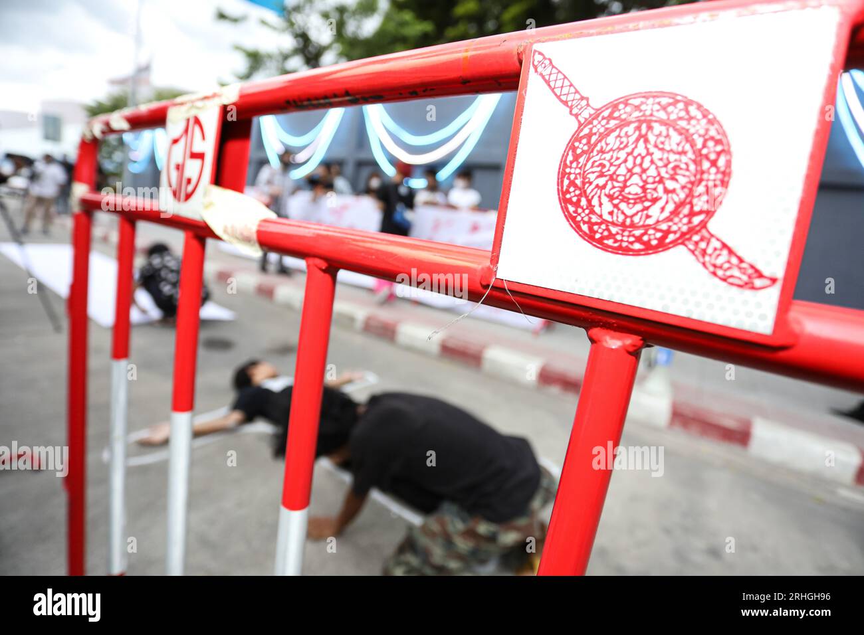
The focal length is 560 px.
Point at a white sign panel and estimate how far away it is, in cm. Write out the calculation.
Pixel: (668, 163)
Endpoints: (518, 281), (839, 17)
Apparent span = sqrt((839 - 518)^2 + (281 - 17)^2) = 416 px
Real span ≈ 30.5 cm
Depth = focal length * real span / apparent span = 560 * 30.5 / 416 = 41.1 cm
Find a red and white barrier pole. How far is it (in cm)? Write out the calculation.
Pixel: (78, 367)
Endpoints: (74, 574), (85, 143)
Apparent span = sqrt((85 - 74)^2 + (574 - 143)^2) = 431 px
Real span ≈ 89.1 cm
Depth = focal length * real span / apparent span = 560 * 89.1 / 431 = 115.8 cm
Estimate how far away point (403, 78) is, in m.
0.548
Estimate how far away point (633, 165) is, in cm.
42.7
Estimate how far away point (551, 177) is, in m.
0.456
